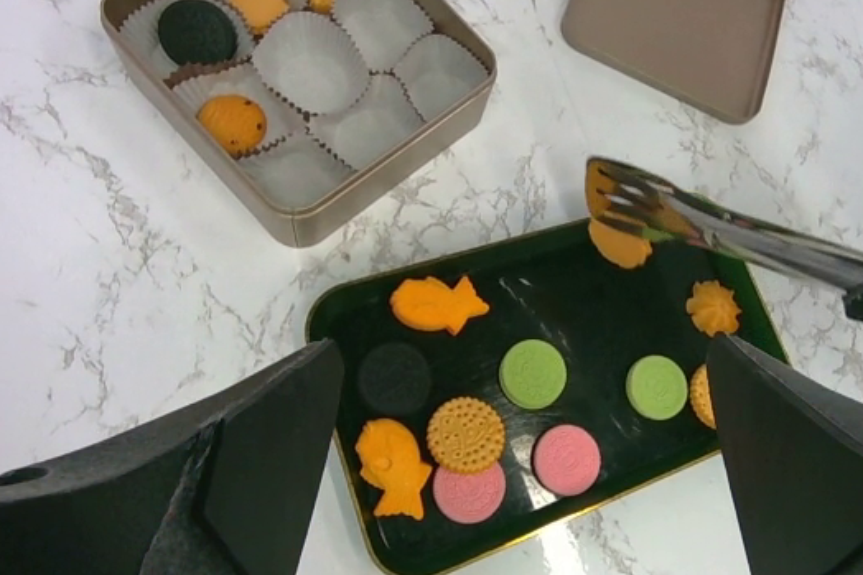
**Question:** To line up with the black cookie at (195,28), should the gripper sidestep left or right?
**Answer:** Left.

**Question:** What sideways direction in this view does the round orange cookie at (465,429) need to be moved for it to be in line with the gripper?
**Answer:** Right.

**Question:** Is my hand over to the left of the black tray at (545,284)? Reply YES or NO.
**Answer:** YES.

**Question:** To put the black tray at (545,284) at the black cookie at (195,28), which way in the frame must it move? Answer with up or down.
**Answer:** Up.

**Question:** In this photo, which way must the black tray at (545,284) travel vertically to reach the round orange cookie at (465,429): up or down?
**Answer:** Down.

